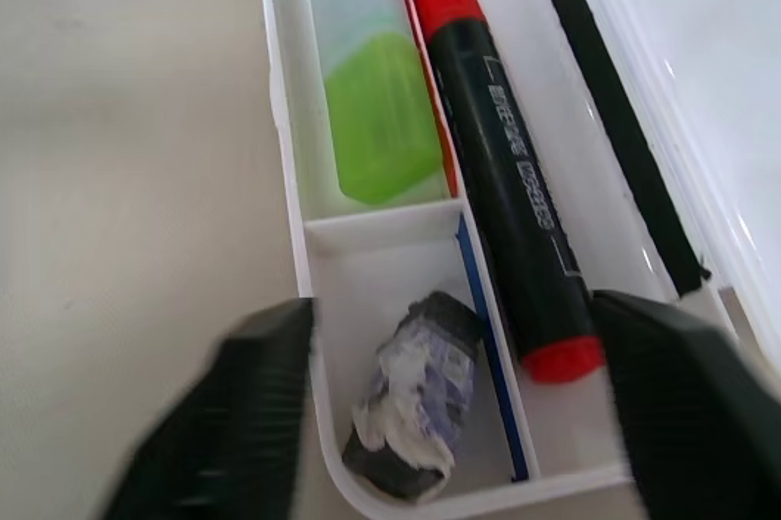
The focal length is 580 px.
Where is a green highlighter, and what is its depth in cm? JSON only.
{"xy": [385, 143], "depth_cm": 13.0}
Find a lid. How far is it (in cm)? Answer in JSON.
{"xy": [743, 22], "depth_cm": 12.2}
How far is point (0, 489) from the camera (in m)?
0.12
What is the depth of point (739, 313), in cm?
12.6
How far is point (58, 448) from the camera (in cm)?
12.4
